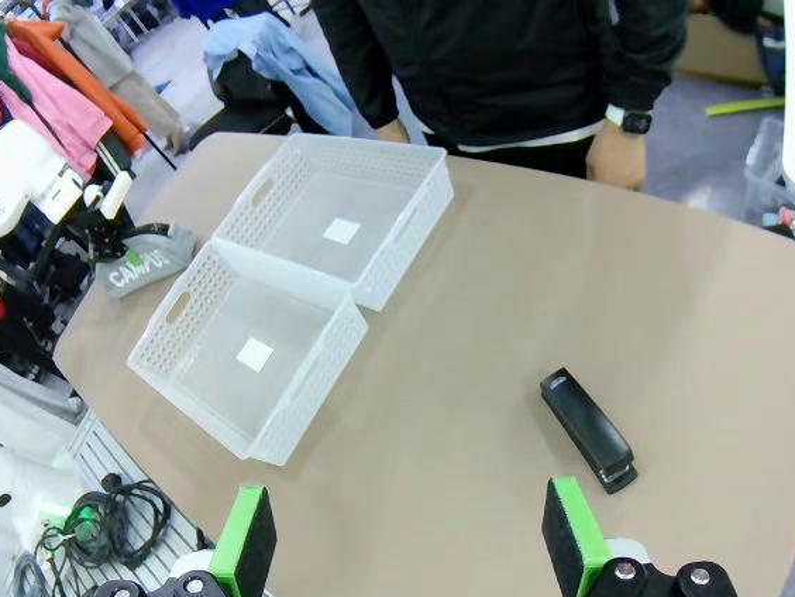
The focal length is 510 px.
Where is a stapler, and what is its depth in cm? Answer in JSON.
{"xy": [587, 428], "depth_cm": 40.5}
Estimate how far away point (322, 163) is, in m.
0.755
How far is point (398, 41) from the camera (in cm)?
62.0
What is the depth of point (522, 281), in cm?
55.4
